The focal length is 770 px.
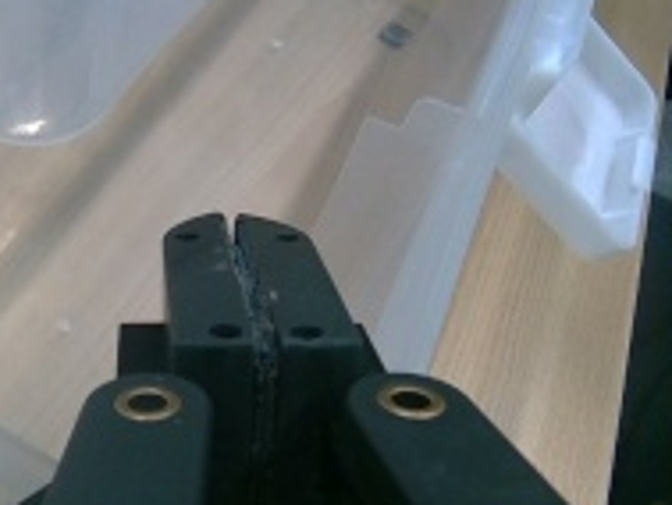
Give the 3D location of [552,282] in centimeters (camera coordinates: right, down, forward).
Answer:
(7.1, 1.1, 28.2)

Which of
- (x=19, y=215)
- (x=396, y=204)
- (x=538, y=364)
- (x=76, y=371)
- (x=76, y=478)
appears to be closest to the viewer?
(x=76, y=478)

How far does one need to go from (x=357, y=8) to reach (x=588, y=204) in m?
0.20

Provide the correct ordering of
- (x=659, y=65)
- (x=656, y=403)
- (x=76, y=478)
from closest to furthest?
(x=76, y=478)
(x=656, y=403)
(x=659, y=65)

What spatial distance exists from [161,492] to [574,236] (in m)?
0.15

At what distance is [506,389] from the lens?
9.63 inches

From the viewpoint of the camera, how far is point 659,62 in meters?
0.40

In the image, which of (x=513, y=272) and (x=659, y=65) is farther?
(x=659, y=65)

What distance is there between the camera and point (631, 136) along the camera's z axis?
228 mm

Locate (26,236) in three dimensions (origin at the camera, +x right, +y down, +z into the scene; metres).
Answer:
(-0.094, -0.005, 0.223)

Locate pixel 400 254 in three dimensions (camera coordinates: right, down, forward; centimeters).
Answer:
(1.0, 0.0, 13.1)

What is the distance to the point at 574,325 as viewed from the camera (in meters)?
0.27

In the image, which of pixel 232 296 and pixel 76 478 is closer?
pixel 76 478

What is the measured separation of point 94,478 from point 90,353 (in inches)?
5.87

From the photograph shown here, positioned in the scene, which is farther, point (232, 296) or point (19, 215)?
point (19, 215)

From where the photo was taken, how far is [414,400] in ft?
0.27

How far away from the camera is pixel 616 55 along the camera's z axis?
0.772ft

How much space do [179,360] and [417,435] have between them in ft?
0.09

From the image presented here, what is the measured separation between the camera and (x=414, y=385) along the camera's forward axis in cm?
8.2

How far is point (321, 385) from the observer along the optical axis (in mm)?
86

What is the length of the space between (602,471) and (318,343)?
0.579 ft

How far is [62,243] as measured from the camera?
8.87 inches
